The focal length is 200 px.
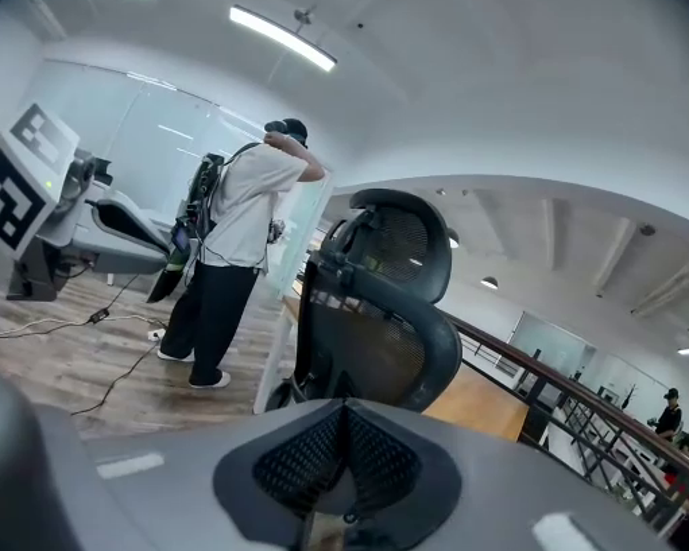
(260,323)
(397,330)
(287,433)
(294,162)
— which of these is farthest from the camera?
(260,323)

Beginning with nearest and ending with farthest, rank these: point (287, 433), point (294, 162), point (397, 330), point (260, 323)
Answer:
1. point (287, 433)
2. point (397, 330)
3. point (294, 162)
4. point (260, 323)

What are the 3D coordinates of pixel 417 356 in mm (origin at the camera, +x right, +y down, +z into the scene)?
(100, 109, 254)

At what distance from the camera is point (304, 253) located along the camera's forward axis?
11.132ft

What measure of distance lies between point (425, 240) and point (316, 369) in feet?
1.436

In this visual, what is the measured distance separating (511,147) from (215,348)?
242.2cm

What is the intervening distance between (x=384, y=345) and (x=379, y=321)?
0.040m

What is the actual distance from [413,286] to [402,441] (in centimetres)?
27.2

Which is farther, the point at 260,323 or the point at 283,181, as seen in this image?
the point at 260,323

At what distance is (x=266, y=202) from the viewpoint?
0.925 meters

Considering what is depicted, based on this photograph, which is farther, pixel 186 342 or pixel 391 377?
pixel 186 342

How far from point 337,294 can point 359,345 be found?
0.113 metres

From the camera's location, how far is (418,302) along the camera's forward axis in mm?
265

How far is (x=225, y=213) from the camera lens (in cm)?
84.7

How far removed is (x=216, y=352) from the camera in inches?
37.92

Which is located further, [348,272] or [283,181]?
[283,181]

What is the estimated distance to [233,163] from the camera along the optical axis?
2.601 ft

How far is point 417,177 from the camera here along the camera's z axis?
1.941m

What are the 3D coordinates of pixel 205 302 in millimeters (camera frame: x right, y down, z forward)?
(-713, 123, 921)

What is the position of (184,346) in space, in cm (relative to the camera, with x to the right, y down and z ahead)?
(-100.5, 41.9, 102.5)

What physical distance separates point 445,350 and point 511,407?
2.770 feet

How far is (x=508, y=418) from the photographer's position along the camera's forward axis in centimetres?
50.4

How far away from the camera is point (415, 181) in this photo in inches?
79.10
